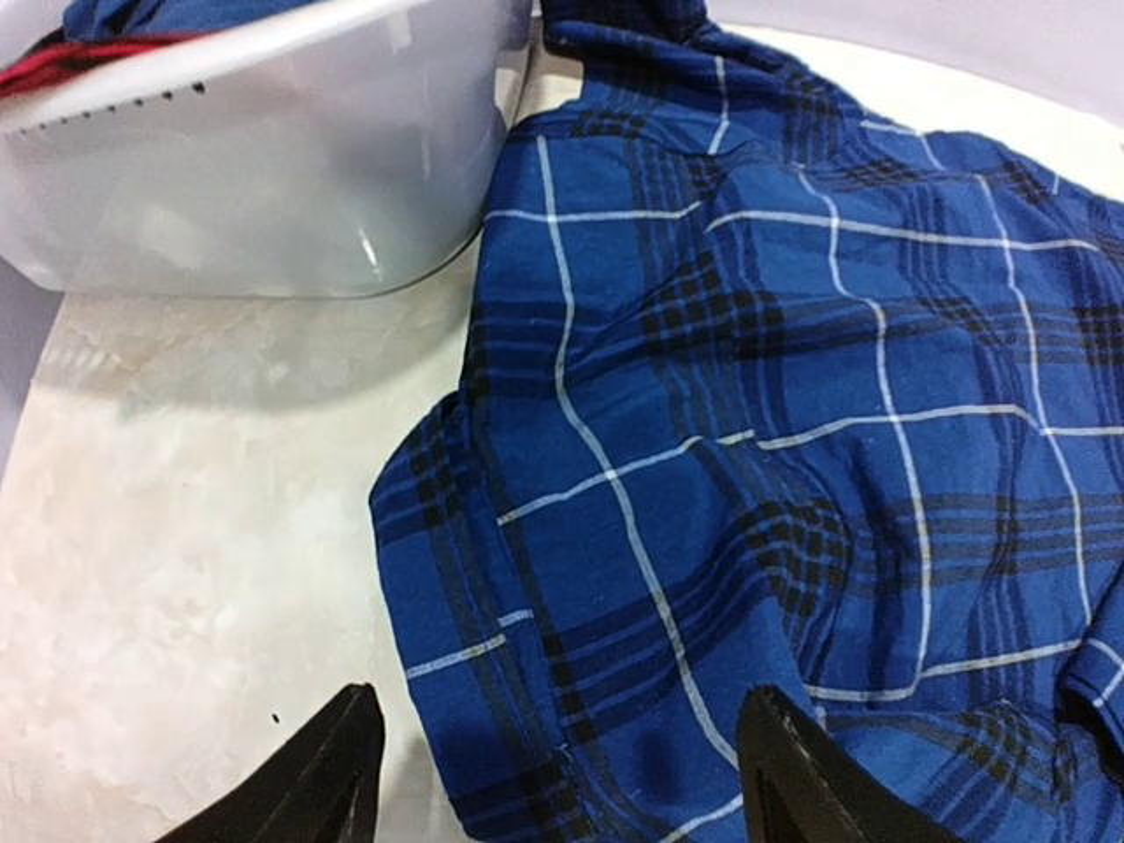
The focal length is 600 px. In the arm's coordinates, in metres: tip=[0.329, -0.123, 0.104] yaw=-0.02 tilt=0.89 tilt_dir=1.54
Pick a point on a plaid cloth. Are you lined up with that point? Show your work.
Plaid cloth: at (782, 422)
Spot straight below the gripper: (553, 703)
Error right in the image ≈ 0.085 m
Error up in the image ≈ 0.098 m
Image right, in the arm's axes = (cos(yaw), sin(yaw)) = (cos(-0.02), sin(-0.02)) = (1.000, -0.020)
Image up, in the arm's axes = (-sin(yaw), cos(yaw)) = (0.020, 1.000)
Move = error right · image right + error up · image up = 0.085 · (1.000, -0.020) + 0.098 · (0.020, 1.000) = (0.087, 0.096) m
New position = tip + move = (0.329, -0.123) + (0.087, 0.096) = (0.416, -0.027) m
Distance to move = √(0.087² + 0.096²) = 0.130 m
Lined up (within 0.02 m)? 0.130 ≥ 0.02, so no
